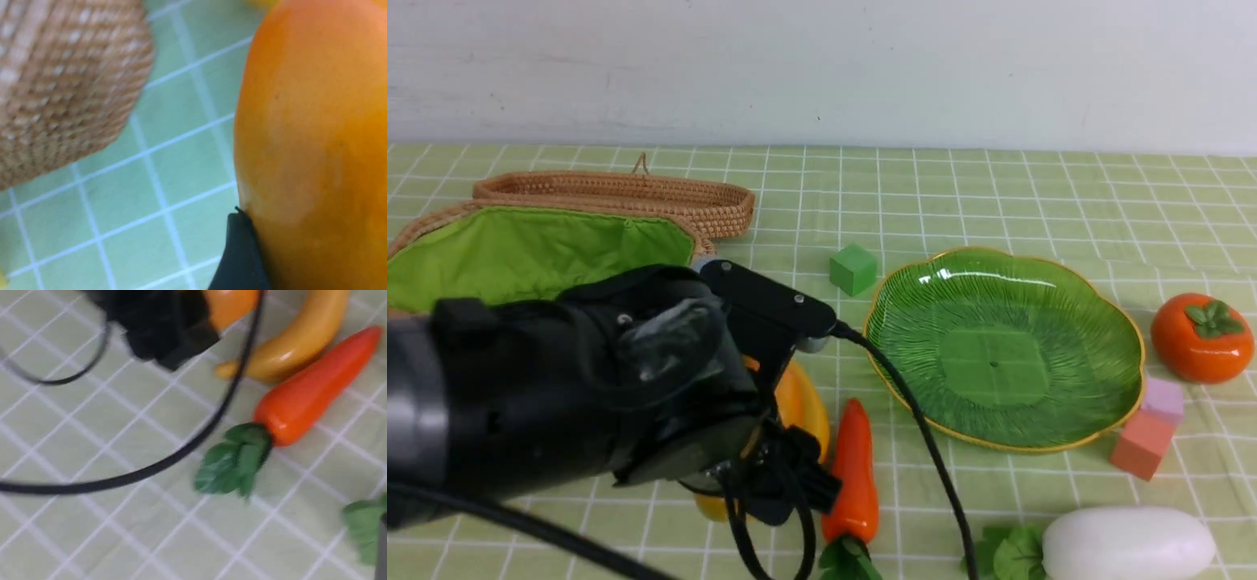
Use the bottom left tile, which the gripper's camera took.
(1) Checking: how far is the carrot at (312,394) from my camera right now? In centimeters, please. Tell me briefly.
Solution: It's roughly 48.9 cm from the lens.
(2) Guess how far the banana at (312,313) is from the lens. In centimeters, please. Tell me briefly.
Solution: Estimated at 52.7 cm.
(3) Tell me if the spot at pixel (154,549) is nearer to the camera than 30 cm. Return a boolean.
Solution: False
